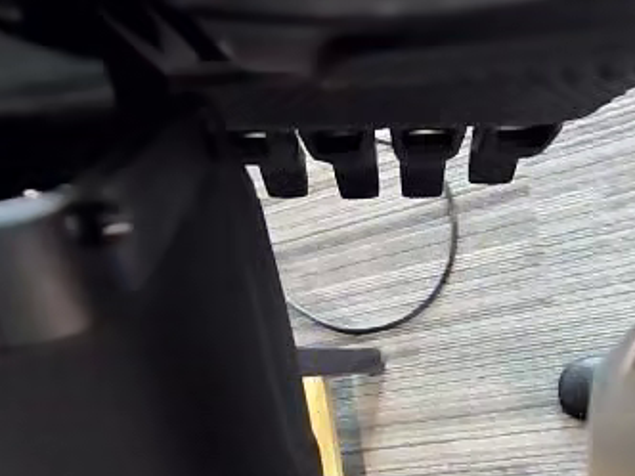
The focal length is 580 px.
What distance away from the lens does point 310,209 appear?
2.220 ft

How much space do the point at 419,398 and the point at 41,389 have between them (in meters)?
0.564

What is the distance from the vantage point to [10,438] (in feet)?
0.162

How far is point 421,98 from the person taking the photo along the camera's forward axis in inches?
2.52

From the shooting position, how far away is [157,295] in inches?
2.00

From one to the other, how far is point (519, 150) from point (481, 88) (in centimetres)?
4.7

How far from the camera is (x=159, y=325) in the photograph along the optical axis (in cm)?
5.1

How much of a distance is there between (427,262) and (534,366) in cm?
15.0

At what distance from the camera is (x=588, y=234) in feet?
1.748

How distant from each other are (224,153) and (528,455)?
547 mm

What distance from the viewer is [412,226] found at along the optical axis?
0.615 m

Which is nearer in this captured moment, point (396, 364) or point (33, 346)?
point (33, 346)

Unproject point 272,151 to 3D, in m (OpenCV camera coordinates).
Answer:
(-0.007, -0.013, 0.090)

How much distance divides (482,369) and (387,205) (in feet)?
0.672

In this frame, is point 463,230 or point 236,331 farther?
point 463,230

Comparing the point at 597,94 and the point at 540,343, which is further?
the point at 540,343

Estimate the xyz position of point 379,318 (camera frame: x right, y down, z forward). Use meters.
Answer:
(0.068, 0.088, 0.611)

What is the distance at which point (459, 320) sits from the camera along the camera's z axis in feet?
1.880

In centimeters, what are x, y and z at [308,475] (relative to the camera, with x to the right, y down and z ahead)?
(-0.1, 3.0, 7.1)

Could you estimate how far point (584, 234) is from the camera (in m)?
0.535

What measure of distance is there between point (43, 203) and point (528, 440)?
561 millimetres
